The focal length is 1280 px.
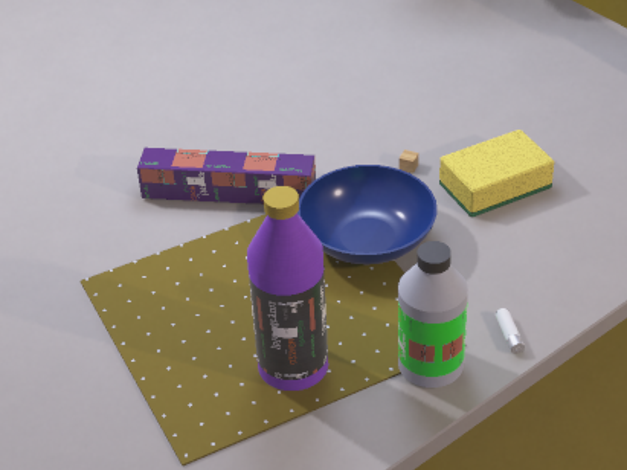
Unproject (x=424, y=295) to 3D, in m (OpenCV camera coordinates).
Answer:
(0.099, 0.054, 1.136)

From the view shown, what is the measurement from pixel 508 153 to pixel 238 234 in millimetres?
311

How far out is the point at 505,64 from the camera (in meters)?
1.606

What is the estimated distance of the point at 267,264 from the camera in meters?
1.111

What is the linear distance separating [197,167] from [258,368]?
10.88 inches

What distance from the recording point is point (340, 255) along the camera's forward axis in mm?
1293

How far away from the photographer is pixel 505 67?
5.253 ft

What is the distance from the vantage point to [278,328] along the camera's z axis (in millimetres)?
1153

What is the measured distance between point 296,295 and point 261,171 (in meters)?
0.292

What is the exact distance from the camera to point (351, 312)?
1.282 metres

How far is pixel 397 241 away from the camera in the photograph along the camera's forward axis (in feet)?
4.437

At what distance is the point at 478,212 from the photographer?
1.386 m

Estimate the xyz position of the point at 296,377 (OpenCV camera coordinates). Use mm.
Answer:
(-16, 133, 1195)

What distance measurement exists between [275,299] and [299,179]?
0.281 meters

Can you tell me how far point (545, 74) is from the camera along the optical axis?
1.588 meters

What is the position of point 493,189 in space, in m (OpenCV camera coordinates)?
(0.195, -0.049, 1.375)
